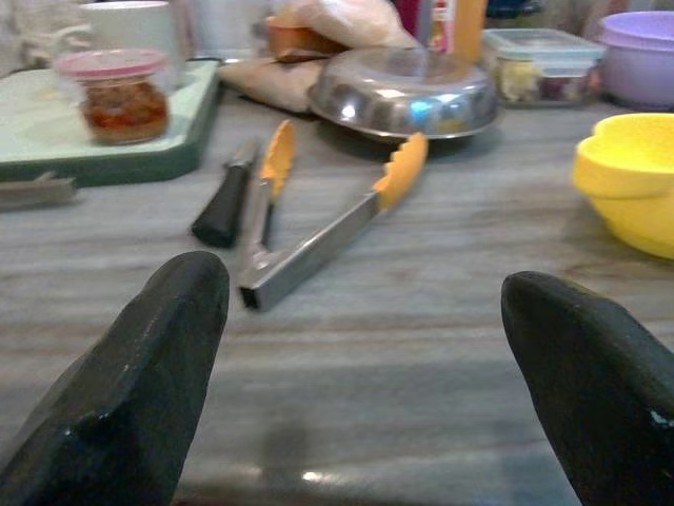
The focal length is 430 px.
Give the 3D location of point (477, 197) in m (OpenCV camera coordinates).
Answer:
(0.094, -0.037, 0.303)

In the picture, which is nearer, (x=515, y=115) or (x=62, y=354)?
(x=62, y=354)

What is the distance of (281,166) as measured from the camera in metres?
0.31

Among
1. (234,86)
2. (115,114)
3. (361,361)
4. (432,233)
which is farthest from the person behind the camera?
(234,86)

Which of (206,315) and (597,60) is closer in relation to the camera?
(206,315)

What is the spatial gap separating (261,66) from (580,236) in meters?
0.38

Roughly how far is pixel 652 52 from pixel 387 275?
394 millimetres

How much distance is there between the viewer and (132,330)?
67 millimetres

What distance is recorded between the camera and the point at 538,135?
1.320ft

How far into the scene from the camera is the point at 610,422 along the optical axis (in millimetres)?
65

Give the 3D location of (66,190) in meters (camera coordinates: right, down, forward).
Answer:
(-0.205, -0.044, 0.311)

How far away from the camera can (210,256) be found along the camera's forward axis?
9.6 centimetres

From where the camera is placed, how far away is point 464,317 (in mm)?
209

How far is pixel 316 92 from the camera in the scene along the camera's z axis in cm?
38.7

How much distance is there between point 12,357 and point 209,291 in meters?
0.17

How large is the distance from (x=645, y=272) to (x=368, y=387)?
0.555 ft

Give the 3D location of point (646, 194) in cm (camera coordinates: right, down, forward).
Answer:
(14.5, -2.7, 20.5)

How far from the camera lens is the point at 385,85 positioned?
346 millimetres

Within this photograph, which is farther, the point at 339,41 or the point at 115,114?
the point at 339,41

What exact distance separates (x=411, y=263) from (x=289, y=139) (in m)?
0.15

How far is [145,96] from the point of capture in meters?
0.33

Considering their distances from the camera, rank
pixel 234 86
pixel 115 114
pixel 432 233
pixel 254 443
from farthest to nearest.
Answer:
1. pixel 234 86
2. pixel 115 114
3. pixel 432 233
4. pixel 254 443

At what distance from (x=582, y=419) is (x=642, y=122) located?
0.852 feet
